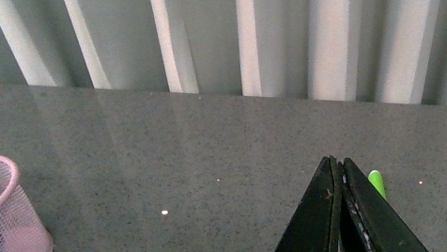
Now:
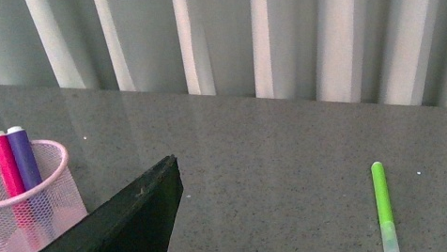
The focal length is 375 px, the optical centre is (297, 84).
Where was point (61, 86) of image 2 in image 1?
[29, 83]
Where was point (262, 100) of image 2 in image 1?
[249, 98]
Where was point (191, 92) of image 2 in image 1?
[171, 90]
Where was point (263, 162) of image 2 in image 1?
[249, 170]
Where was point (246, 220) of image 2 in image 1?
[229, 240]
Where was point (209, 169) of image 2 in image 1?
[189, 179]
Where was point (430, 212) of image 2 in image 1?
[434, 228]
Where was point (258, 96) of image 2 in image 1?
[245, 94]
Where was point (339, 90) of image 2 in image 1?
[333, 88]
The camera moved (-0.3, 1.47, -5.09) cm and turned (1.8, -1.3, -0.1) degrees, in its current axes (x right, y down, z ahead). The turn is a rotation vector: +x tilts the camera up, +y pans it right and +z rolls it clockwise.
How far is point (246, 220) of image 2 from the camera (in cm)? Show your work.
Match in image 1: (229, 240)
Lens distortion: small
With the camera's turn undone = (229, 240) rotated by (-1.8, 1.3, 0.1) degrees = (237, 253)
Shift in y = 253 - 220 = 33 px
Pixels from centre = 253 - 84 = 169 px
Depth = (focal length · move down - pixels from centre · move ahead) / shift = (375 · 1.47 - 169 · (-5.09)) / 33 = (551.25 - (-860.21)) / 33 = 1411.46 / 33 = 42.8 cm
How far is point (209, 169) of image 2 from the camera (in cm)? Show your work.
Match in image 1: (189, 179)
Lens distortion: small
With the camera's turn undone = (189, 179) rotated by (-1.8, 1.3, 0.1) degrees = (197, 191)
Shift in y = 191 - 169 = 22 px
Pixels from centre = 191 - 84 = 107 px
Depth = (focal length · move down - pixels from centre · move ahead) / shift = (375 · 1.47 - 107 · (-5.09)) / 22 = (551.25 - (-544.63)) / 22 = 1095.88 / 22 = 49.8 cm
